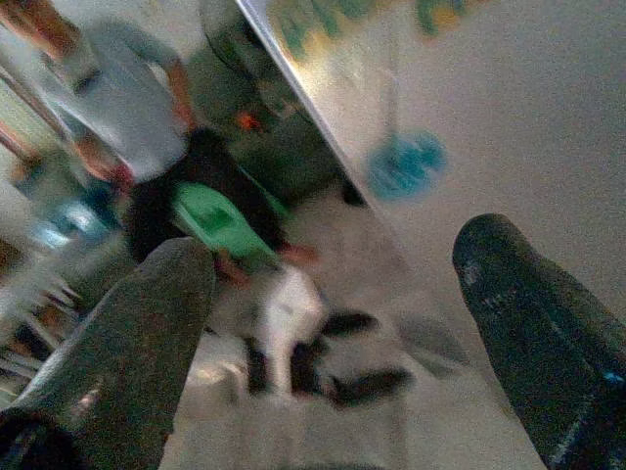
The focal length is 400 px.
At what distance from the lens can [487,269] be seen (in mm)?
85

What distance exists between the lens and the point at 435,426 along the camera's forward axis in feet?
2.77

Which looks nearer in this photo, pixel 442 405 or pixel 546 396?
pixel 546 396

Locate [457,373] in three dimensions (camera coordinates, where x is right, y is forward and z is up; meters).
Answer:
(0.316, 0.877, -0.315)

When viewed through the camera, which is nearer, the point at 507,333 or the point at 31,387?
the point at 31,387

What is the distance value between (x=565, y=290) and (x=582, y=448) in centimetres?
2.5

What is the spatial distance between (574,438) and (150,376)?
0.07 meters

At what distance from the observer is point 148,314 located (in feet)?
0.23

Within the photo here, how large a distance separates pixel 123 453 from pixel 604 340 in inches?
2.95

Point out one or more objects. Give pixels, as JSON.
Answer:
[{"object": "person", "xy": [127, 97]}]

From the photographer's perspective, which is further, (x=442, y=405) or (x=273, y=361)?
(x=442, y=405)

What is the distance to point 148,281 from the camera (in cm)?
7.7

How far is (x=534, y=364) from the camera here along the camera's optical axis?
70 millimetres

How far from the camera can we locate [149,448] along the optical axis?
0.217ft

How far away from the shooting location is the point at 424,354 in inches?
36.14

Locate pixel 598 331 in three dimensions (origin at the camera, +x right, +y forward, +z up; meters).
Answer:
(0.043, 0.060, -0.015)

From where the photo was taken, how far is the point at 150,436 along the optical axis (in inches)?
2.62
